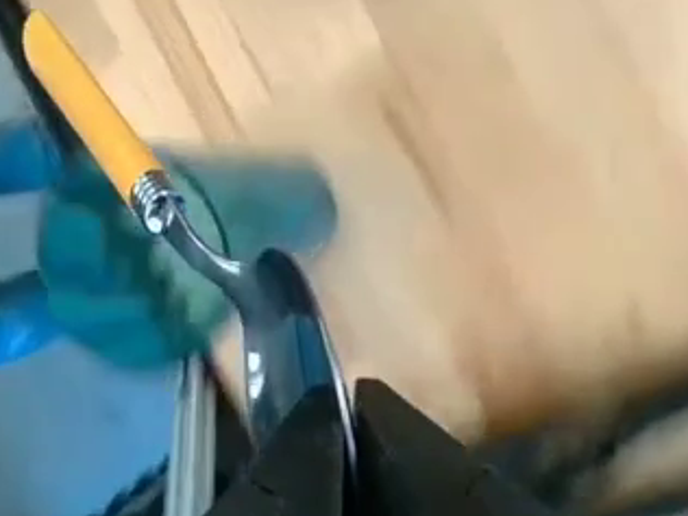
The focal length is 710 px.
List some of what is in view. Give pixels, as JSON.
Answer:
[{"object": "orange-handled metal spoon", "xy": [149, 188]}]

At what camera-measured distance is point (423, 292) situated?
1.297ft

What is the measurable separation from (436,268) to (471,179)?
0.168 ft

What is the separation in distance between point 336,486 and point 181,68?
0.39 meters

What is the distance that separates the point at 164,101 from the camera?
1.405 ft

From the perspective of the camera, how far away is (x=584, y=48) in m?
0.34

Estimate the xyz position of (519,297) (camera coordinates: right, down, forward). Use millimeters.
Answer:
(90, 21, 378)

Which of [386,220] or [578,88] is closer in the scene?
[578,88]

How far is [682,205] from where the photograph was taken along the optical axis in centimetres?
34.5

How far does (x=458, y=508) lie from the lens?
66 mm

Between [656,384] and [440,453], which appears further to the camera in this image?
[656,384]

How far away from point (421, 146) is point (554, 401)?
15.1cm

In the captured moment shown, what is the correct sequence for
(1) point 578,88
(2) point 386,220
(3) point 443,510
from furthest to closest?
(2) point 386,220 > (1) point 578,88 > (3) point 443,510

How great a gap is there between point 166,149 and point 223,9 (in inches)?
3.54

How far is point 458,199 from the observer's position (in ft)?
1.24

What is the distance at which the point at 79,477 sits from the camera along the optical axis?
157.1 centimetres

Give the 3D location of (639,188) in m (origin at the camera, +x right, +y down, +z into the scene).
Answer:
(0.137, -0.032, 0.349)

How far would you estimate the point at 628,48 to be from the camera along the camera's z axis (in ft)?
1.11
